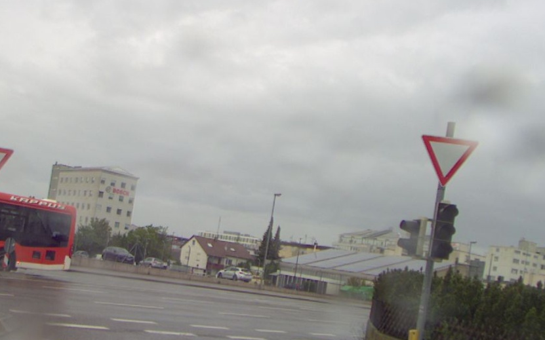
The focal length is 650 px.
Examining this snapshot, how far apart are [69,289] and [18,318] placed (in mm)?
10075

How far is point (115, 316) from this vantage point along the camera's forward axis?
661 inches

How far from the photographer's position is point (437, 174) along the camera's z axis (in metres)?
10.6

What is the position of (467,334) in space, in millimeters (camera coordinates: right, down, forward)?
(2813, 2369, 10091)

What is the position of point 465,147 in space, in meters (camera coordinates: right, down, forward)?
(2.83, -0.29, 10.61)

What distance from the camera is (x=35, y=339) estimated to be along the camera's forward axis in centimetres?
1005

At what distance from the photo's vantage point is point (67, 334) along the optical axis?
37.9 ft

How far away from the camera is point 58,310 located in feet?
51.0

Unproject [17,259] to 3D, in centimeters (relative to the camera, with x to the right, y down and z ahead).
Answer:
(-1048, 347, 2515)

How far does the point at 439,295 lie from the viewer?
11578 mm

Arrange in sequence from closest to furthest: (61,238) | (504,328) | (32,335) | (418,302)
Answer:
(504,328), (32,335), (418,302), (61,238)

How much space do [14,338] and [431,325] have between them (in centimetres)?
702

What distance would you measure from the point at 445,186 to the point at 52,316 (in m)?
8.75

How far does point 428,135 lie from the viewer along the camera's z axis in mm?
10648

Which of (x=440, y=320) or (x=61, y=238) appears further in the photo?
(x=61, y=238)

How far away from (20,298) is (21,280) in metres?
6.53

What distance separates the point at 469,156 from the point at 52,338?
7334 millimetres

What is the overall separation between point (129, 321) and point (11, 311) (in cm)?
350

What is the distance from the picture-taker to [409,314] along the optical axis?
12380 mm

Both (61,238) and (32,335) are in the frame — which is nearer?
(32,335)

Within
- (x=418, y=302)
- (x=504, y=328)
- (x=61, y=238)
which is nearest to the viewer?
(x=504, y=328)

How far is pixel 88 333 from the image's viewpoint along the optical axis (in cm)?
1224
